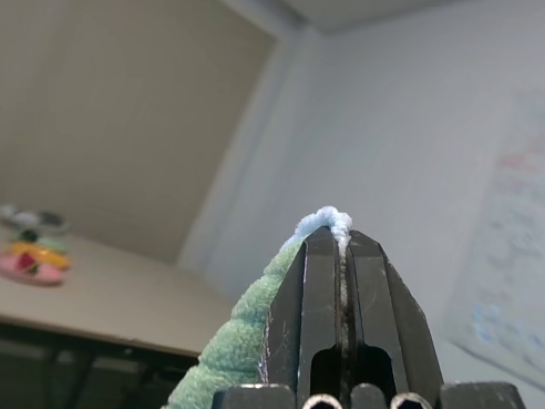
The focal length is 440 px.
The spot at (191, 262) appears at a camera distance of 2.44 m.
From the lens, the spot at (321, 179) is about 2.16 m away.
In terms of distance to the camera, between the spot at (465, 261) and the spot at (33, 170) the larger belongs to the spot at (33, 170).
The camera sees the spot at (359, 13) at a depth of 2.24 m.
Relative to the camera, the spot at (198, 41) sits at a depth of 2.30 m.
